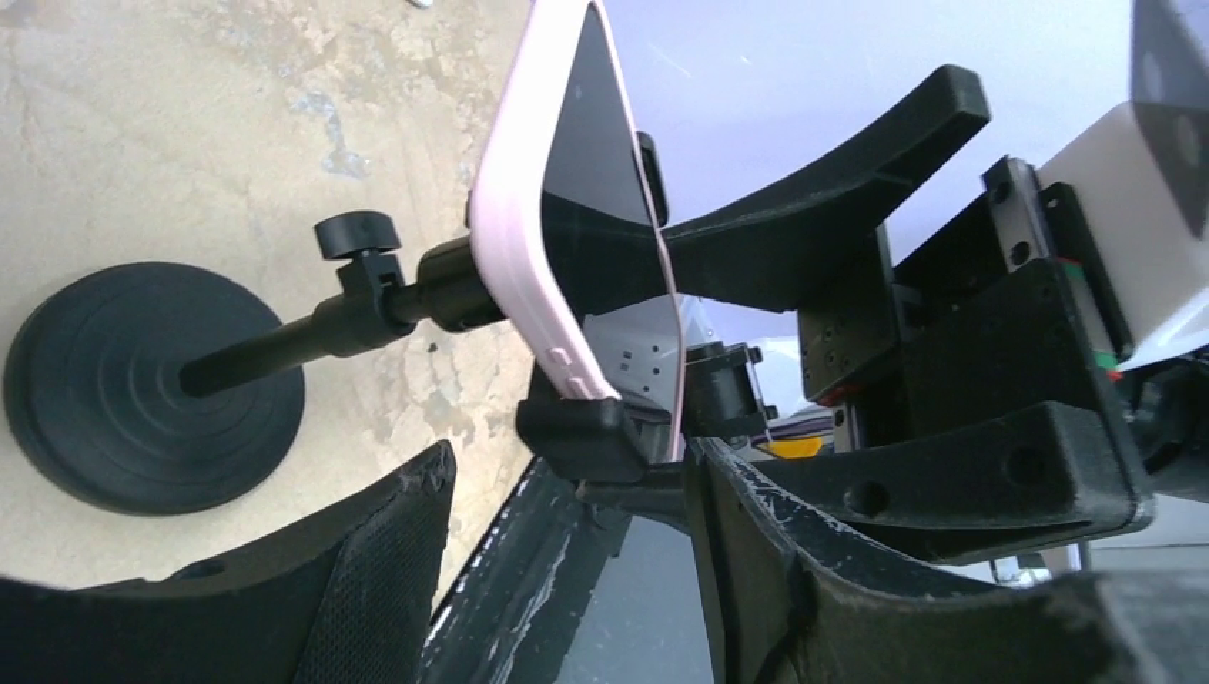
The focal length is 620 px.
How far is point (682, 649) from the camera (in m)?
0.59
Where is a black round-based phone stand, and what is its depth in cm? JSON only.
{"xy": [157, 452], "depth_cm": 25.2}
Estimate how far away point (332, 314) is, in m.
0.21
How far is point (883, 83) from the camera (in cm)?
62.1
